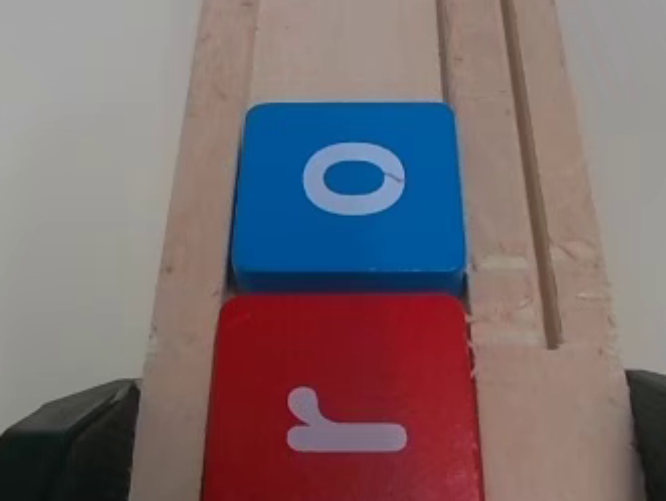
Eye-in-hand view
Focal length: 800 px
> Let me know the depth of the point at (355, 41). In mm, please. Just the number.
136
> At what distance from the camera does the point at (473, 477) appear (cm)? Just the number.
8.7
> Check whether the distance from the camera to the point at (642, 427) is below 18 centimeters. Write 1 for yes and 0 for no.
1
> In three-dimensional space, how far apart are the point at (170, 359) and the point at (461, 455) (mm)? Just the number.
38
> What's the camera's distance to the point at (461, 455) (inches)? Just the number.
3.5
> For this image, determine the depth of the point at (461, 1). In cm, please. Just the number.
14.3
